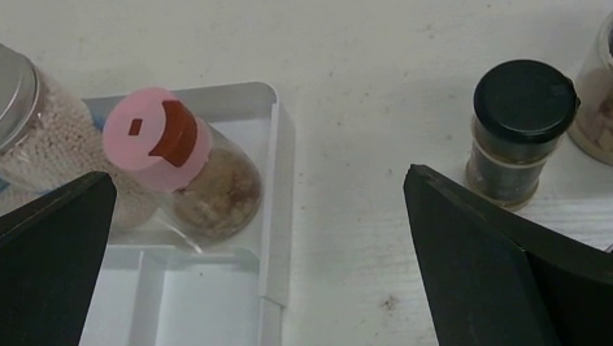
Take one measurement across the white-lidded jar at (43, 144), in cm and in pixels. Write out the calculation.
True size ≈ 5.5 cm
Edges: (23, 186), (70, 93)
Size in pixels = sqrt((70 - 23)^2 + (186 - 93)^2) = 104 px
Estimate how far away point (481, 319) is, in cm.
9.4
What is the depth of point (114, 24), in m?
0.457
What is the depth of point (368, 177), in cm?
32.9
